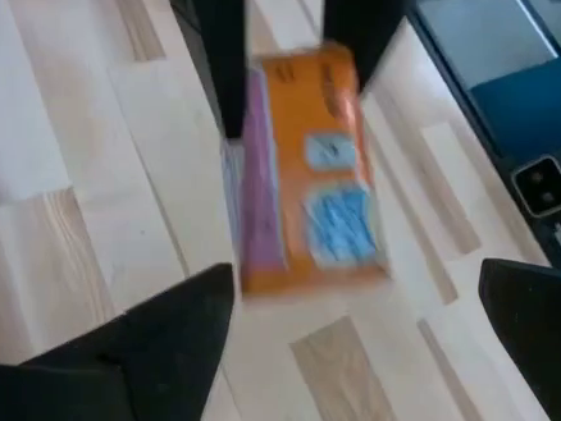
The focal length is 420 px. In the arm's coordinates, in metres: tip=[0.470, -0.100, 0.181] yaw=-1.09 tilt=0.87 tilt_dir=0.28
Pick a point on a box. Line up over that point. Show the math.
Box: pixel (304, 166)
Going straight down, the gripper lands at: (355, 280)
Offset right in the image ≈ -0.017 m
Offset up in the image ≈ 0.026 m
Image right, in the arm's axes = (cos(yaw), sin(yaw)) = (cos(-1.09), sin(-1.09)) = (0.462, -0.887)
Image up, in the arm's axes = (-sin(yaw), cos(yaw)) = (0.887, 0.462)
Move = offset right · image right + offset up · image up = -0.017 · (0.462, -0.887) + 0.026 · (0.887, 0.462) = (0.015, 0.027) m
New position = tip + move = (0.470, -0.100) + (0.015, 0.027) = (0.485, -0.073) m
Distance to move = √(0.015² + 0.027²) = 0.031 m
Lined up already (within 0.02 m)? 0.031 ≥ 0.02, so no
